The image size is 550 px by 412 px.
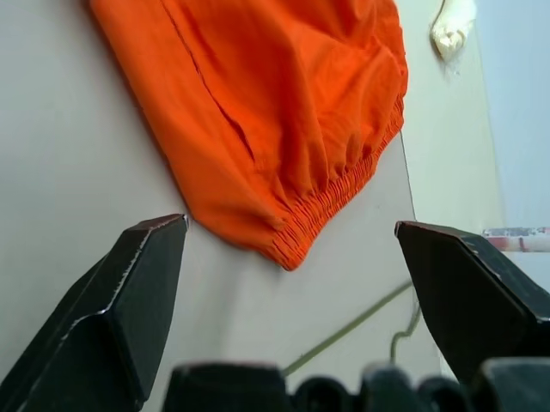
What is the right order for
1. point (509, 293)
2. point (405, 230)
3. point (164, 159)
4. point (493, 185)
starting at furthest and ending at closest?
point (493, 185) > point (164, 159) > point (405, 230) > point (509, 293)

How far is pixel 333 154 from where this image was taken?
0.21 metres

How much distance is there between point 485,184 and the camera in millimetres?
584

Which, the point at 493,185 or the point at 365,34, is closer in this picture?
the point at 365,34

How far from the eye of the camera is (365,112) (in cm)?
25.5

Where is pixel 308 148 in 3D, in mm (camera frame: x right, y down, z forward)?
(22, -33, 197)

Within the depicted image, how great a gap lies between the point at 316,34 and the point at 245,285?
0.17 m

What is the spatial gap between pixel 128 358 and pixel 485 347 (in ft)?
0.22

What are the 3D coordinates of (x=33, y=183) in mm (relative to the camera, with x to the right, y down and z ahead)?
(-88, -8, 125)

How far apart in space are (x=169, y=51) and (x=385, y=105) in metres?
0.18

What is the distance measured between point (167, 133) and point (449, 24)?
458 mm

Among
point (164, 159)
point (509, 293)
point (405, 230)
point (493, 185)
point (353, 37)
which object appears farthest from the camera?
point (493, 185)

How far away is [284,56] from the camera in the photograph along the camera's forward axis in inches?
7.02

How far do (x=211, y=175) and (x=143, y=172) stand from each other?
3.1 centimetres

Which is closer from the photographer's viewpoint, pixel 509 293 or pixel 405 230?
pixel 509 293

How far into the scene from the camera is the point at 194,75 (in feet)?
0.54

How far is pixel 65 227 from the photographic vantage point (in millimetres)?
131

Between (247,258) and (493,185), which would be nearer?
(247,258)

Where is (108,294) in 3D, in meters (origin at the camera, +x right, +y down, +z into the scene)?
(-0.028, 0.016, 0.059)

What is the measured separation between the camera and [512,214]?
603mm

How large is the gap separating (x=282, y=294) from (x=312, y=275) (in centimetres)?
3.2

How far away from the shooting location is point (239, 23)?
17.2cm

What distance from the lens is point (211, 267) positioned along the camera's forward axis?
173 millimetres
